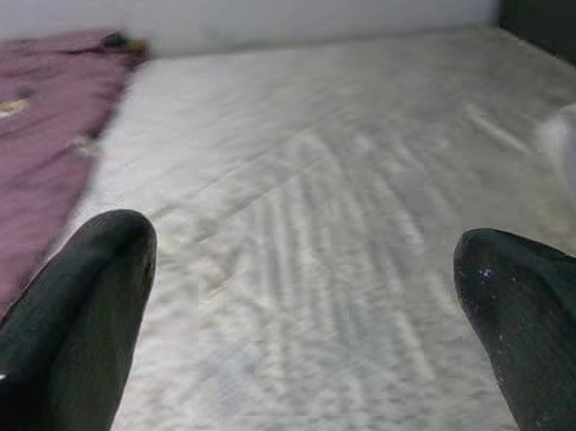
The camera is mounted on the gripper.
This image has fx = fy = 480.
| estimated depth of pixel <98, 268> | 0.07 m |
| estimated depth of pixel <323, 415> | 0.46 m |
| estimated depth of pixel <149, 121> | 1.02 m |
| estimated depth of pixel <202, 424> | 0.46 m |
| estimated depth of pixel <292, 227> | 0.70 m |
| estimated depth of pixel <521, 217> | 0.69 m |
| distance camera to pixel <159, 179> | 0.83 m |
